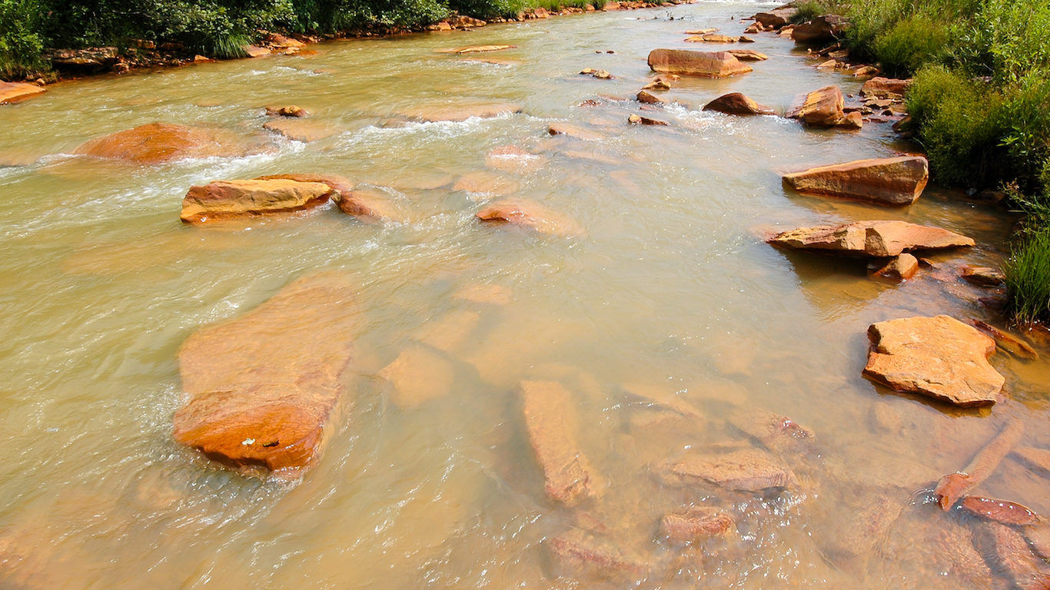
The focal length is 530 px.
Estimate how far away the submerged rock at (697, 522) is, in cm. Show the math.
Edges: (660, 532), (732, 515)
True size ≈ 36.2 cm
Size in the image = √((732 − 660)² + (532 − 515)²) = 74 px
Depth = focal length × true size ÷ size in the image = 530 × 36.2 ÷ 74 = 259.3 cm
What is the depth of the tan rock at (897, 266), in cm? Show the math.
Edges: (876, 273), (917, 261)
True size ≈ 37.8 cm
Size in the image = √((917 − 876)² + (273 − 261)²) = 43 px
Depth = focal length × true size ÷ size in the image = 530 × 37.8 ÷ 43 = 465.9 cm
